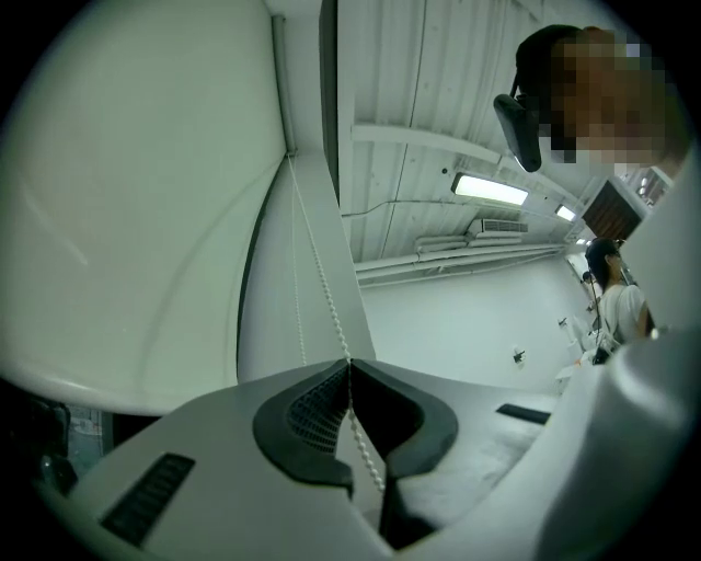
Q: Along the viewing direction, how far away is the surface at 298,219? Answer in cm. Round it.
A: 45 cm
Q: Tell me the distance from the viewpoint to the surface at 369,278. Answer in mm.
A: 2343 mm
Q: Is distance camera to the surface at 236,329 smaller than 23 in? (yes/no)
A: yes
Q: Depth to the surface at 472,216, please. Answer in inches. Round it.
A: 81 in
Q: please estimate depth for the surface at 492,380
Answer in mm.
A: 1769 mm
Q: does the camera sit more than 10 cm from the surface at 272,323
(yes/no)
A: yes
